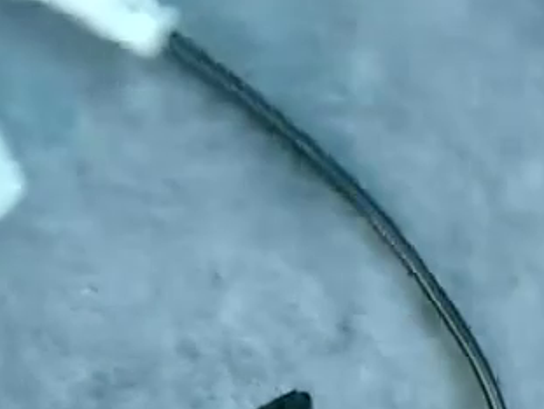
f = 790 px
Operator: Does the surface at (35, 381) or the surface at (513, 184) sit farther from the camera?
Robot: The surface at (35, 381).
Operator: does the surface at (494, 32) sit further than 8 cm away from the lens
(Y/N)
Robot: Y.
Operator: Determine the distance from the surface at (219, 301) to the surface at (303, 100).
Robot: 4.2 cm.
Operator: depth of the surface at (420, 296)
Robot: 14.6 cm.
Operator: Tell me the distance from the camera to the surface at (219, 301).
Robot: 15.1 cm.
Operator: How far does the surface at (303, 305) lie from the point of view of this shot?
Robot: 14.9 cm.
